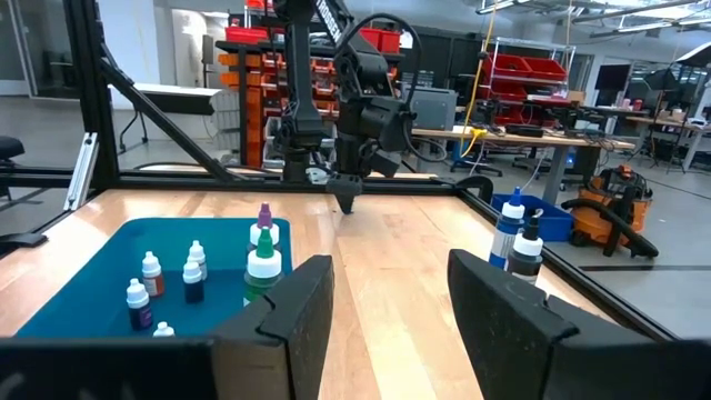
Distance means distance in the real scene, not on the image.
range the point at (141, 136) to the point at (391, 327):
393 centimeters
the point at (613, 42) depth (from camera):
453 centimeters
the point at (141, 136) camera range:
356 centimeters
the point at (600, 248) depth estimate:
265 centimeters
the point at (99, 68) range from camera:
62 centimeters
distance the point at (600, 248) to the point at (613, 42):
336 centimeters
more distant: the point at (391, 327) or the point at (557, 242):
the point at (557, 242)
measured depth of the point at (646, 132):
436 centimeters
